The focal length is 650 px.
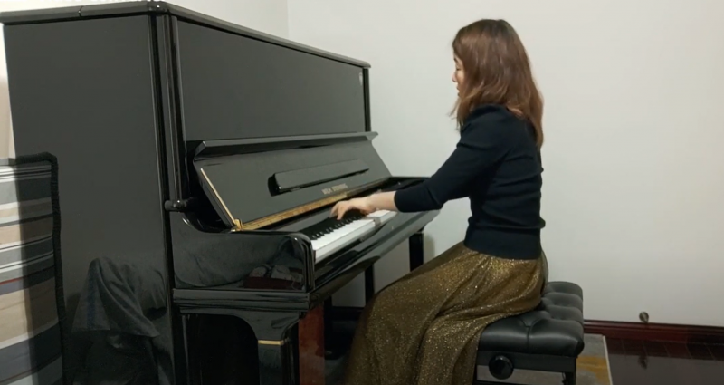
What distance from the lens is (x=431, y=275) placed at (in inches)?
66.8

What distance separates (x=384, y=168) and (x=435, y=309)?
0.87 meters

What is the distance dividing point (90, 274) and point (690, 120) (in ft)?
7.45

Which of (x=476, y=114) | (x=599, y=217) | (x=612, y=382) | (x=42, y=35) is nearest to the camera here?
(x=42, y=35)

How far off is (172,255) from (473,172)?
748 mm

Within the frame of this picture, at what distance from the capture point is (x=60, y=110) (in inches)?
54.9

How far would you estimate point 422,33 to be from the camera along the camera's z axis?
2.81 m

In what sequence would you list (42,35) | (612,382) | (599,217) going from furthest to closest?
(599,217) > (612,382) > (42,35)

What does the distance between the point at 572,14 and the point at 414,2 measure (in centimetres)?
66

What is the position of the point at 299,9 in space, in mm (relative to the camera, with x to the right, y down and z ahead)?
(-289, -839, 2961)

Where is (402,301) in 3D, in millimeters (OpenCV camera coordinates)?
(104, 280, 1666)

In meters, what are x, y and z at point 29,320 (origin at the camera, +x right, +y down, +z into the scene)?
(-0.75, 0.29, 1.45)

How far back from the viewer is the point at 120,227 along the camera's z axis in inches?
54.0

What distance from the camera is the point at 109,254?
1.39 metres

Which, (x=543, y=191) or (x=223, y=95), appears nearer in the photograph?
(x=223, y=95)

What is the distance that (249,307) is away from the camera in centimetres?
134

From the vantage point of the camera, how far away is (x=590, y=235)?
2.71 m

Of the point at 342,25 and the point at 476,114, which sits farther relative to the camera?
the point at 342,25

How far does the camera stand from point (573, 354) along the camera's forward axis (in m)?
1.54

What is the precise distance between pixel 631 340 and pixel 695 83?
1.08 meters

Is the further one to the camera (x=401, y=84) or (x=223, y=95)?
(x=401, y=84)

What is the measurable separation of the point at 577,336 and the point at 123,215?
108cm

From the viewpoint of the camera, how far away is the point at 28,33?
1.39 meters
